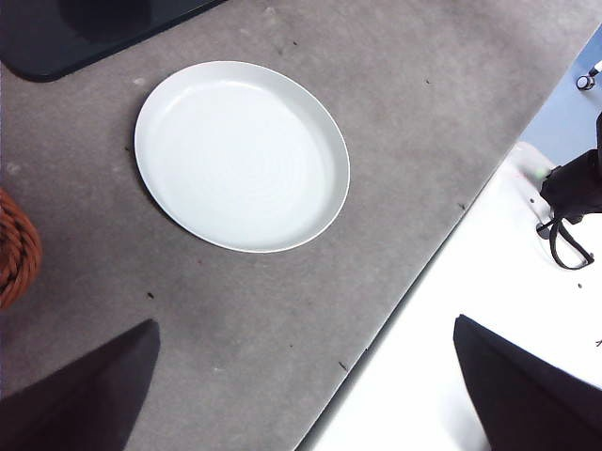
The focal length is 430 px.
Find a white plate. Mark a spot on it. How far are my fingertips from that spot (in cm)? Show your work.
Where the fingertips would meet: pixel (311, 328), depth ≈ 12.3 cm
White plate: pixel (242, 155), depth ≈ 38.3 cm
Forward = object depth − fingertip depth = 38.3 − 12.3 = 26.0 cm
Right of the fingertips ≈ -6.0 cm
Down from the fingertips ≈ -9.3 cm
Straight-line distance = √(forward² + right² + down²) = √(26.0² + (-6.0)² + (-9.3)²) = 28.3 cm
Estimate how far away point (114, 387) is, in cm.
9.9
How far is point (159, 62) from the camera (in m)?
0.392
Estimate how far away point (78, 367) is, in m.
0.093
